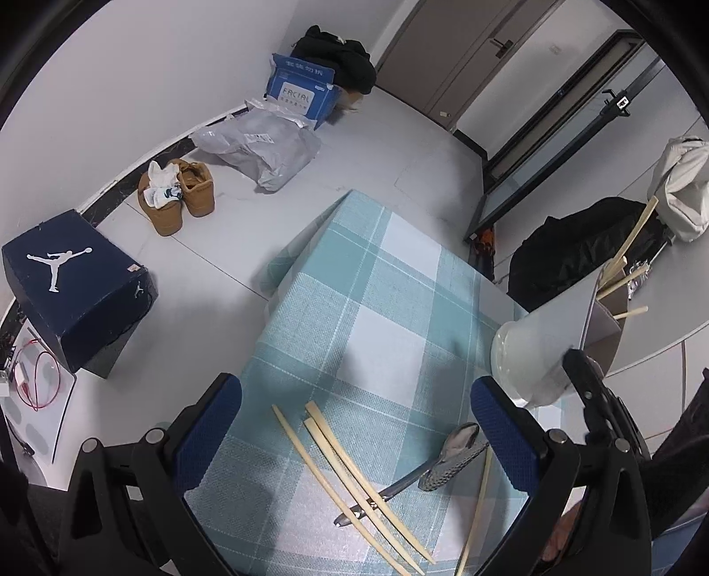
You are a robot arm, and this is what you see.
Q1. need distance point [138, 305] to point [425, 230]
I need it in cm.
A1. 101.9 centimetres

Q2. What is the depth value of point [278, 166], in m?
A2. 0.713 metres

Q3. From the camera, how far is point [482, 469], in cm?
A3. 22.4 centimetres

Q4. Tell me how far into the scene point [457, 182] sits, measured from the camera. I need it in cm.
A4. 147.6 centimetres

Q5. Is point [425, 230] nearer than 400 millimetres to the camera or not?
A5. no

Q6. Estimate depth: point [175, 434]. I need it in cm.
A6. 6.3 centimetres

